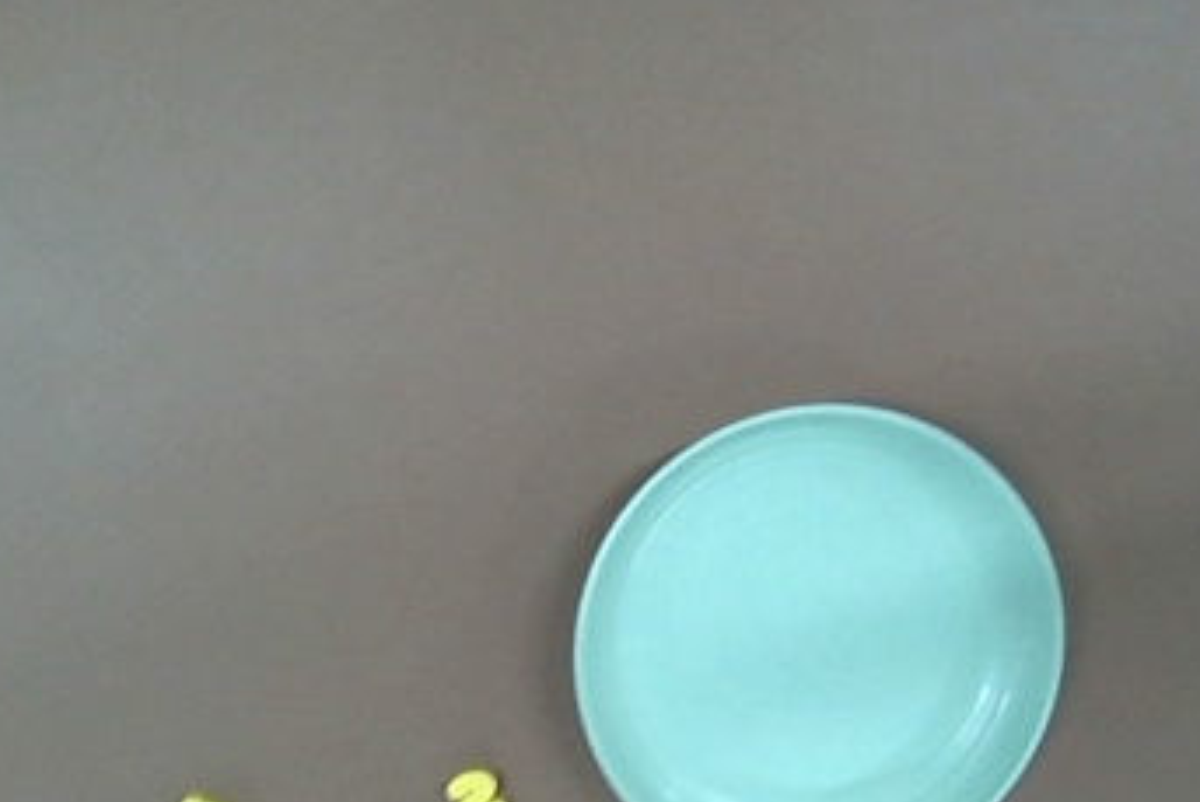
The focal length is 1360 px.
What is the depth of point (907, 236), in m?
0.541
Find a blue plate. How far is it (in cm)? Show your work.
Position in the image: (820, 618)
Edges: (575, 646), (1061, 646)
Size in pixels = 1061 - 575 = 486 px
Real size ~ 19.8 cm
Distance from the camera = focal length * real size / size in pixels = 1360 * 19.8 / 486 = 55.4 cm
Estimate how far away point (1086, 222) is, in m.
0.547
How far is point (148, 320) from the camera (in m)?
0.518
